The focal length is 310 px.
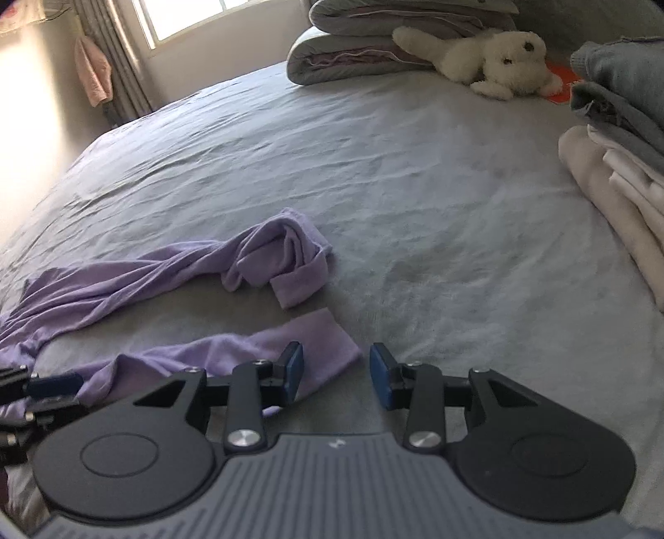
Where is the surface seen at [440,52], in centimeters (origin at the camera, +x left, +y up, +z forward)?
(-21.4, 45.4, 47.7)

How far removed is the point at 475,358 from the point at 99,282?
1.056 ft

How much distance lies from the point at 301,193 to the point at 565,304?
254 mm

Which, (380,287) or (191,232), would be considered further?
(191,232)

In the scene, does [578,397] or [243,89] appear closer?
[578,397]

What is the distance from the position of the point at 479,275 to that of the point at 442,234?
0.162 feet

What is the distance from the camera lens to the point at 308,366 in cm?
15.6

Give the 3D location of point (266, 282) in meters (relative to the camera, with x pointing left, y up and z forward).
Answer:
(0.047, -0.005, 0.208)

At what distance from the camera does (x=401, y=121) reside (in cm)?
41.2

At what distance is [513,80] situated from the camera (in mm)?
374

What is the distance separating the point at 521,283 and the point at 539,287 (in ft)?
0.047

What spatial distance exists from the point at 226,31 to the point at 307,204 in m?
2.492

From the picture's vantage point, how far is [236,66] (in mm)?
1954

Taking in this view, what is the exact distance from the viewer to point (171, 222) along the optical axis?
0.303 metres

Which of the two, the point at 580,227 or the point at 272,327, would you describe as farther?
the point at 580,227

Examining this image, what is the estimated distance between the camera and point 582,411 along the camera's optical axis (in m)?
0.115

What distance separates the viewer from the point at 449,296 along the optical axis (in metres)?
0.188

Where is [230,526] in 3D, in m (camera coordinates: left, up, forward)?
(0.015, -0.037, 0.032)

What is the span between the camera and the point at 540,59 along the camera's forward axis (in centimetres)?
32.8

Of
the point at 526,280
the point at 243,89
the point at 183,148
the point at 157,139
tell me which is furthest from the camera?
the point at 243,89

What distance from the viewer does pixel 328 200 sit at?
0.284 metres

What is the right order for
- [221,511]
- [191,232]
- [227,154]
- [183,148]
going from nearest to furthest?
[221,511], [191,232], [227,154], [183,148]

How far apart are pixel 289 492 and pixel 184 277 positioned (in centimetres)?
21.1
